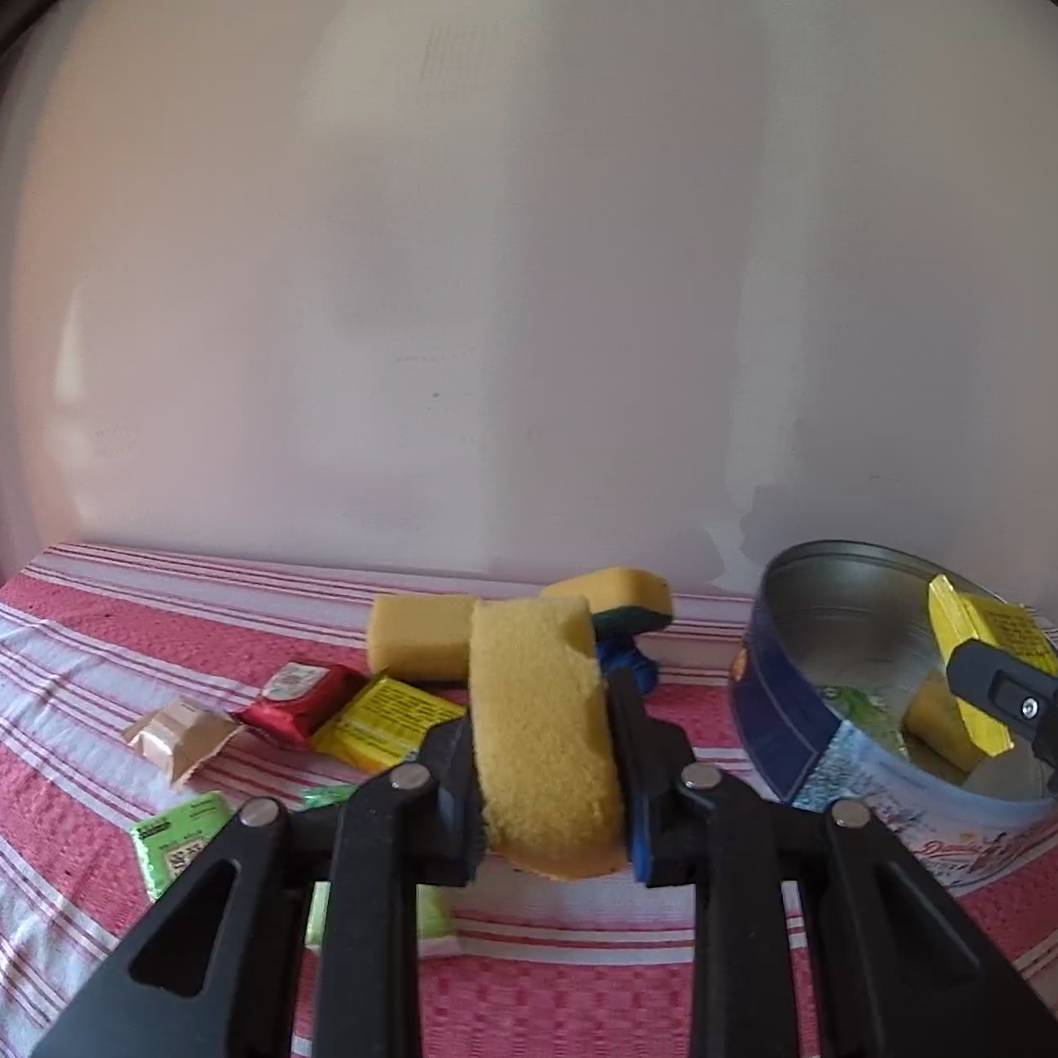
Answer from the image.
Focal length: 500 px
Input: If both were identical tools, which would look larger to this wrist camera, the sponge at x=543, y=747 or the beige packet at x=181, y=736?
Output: the sponge
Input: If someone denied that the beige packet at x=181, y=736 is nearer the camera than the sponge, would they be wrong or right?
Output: right
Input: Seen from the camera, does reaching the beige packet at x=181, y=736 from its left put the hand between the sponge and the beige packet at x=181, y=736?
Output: no
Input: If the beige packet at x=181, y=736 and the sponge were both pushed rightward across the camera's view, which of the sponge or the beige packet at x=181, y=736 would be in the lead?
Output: the sponge
